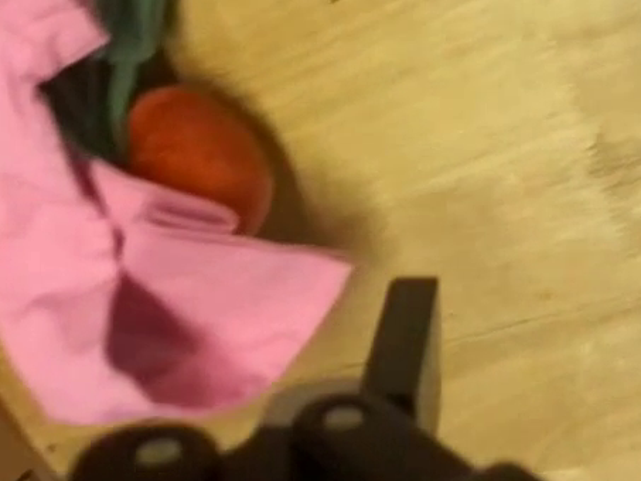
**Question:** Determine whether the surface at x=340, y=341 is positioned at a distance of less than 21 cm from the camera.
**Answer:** No.

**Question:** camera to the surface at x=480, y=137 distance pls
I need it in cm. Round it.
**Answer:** About 43 cm.

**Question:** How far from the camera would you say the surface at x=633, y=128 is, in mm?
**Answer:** About 405 mm.

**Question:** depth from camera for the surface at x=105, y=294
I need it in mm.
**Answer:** About 425 mm.

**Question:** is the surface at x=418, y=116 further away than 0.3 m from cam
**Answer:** Yes.

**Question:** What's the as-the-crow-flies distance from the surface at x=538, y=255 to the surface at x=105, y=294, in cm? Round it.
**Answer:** About 18 cm.

